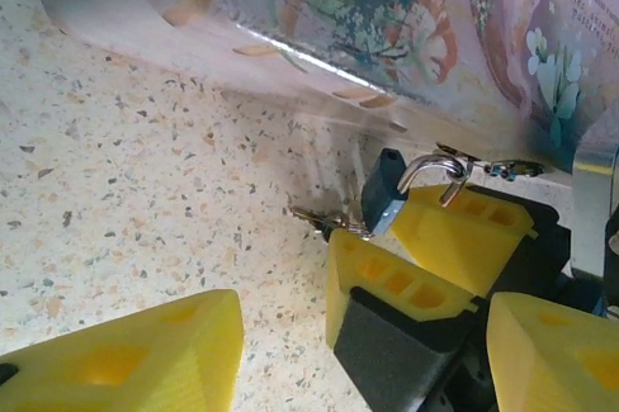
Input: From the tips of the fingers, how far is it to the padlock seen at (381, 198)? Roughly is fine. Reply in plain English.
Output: From the end effector fingertips to the padlock seen at (381, 198) it is 4 inches.
